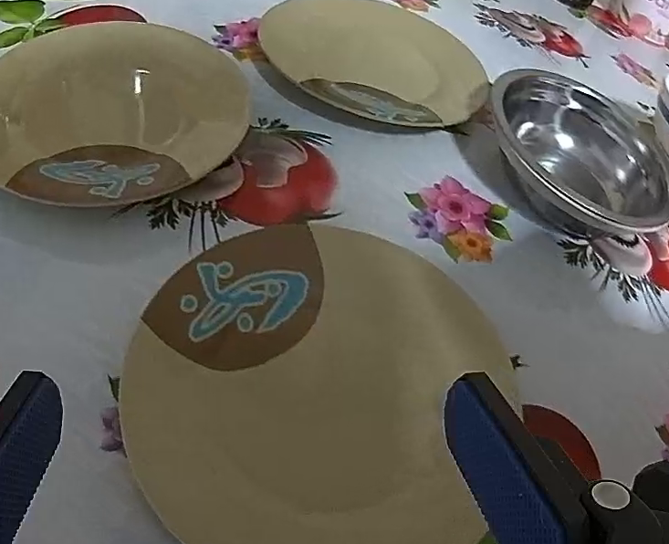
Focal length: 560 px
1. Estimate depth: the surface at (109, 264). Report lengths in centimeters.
Approx. 22.1 cm.
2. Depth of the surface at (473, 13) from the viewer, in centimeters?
Approx. 45.0 cm.
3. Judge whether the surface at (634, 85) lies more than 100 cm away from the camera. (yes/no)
No.
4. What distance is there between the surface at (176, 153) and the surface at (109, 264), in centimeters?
Approx. 6.4 cm.
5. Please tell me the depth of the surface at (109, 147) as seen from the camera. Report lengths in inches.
Approx. 9.8 in.
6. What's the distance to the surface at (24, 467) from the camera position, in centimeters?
Approx. 8.8 cm.
